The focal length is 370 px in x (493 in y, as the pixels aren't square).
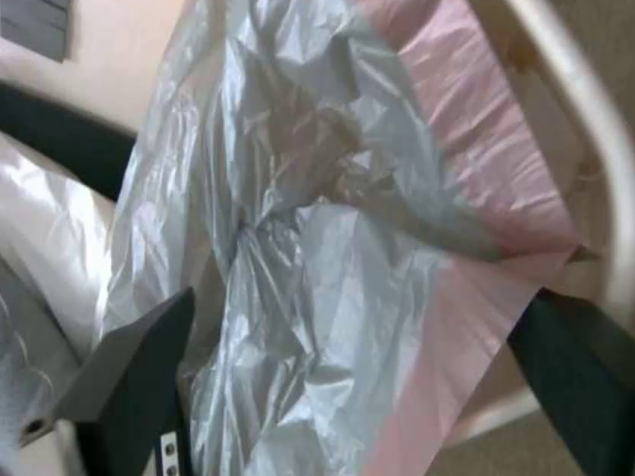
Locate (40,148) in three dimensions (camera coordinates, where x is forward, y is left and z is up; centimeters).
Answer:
(68.4, 52.1, 12.7)

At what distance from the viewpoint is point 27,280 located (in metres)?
0.649

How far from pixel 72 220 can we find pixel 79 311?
128 mm

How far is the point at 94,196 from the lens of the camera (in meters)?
0.677

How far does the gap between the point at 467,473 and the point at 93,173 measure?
816 mm

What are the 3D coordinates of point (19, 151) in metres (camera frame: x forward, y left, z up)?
(0.646, 0.531, 0.115)

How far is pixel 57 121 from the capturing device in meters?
0.693

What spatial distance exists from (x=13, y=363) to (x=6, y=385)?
26mm

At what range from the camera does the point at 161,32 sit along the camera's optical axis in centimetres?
62.9

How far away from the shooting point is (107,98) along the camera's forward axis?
70.6 cm

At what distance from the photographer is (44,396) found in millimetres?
580

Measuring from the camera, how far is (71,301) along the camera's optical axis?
26.53 inches

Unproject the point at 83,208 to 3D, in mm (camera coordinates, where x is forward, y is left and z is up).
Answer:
(672, 431, 41)

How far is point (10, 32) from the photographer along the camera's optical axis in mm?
592

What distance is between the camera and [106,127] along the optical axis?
2.424 feet
